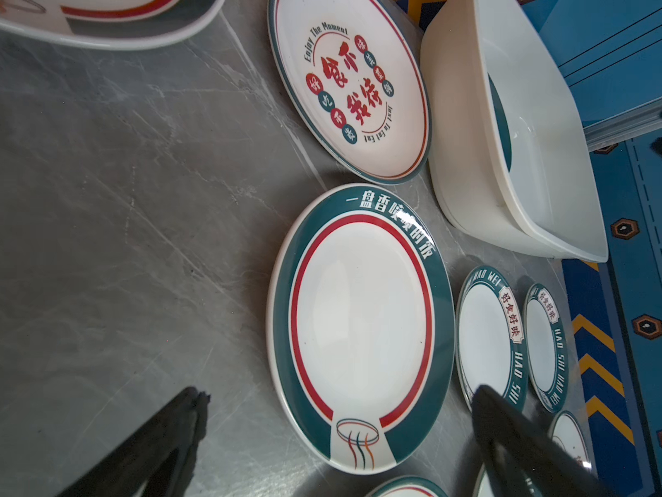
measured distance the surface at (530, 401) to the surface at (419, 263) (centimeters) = 31
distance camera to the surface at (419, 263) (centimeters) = 28
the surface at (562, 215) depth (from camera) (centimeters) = 56
